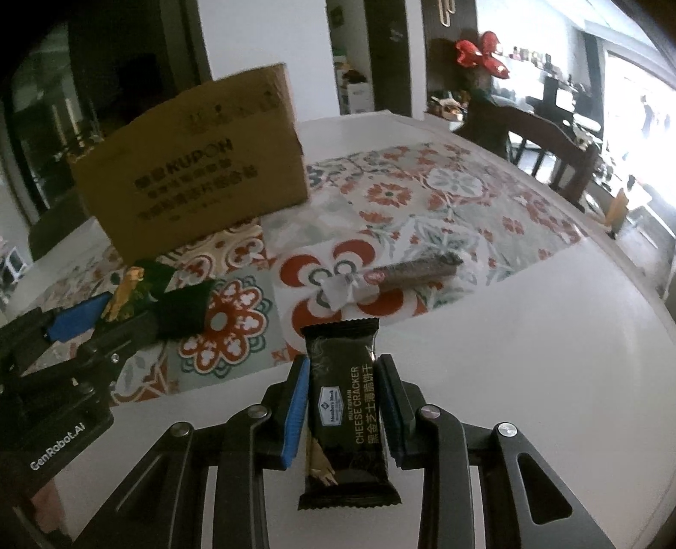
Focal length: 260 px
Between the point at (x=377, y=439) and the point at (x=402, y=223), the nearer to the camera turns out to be the point at (x=377, y=439).
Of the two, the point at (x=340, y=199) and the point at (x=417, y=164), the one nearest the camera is the point at (x=340, y=199).
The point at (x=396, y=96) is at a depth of 2.415 m.
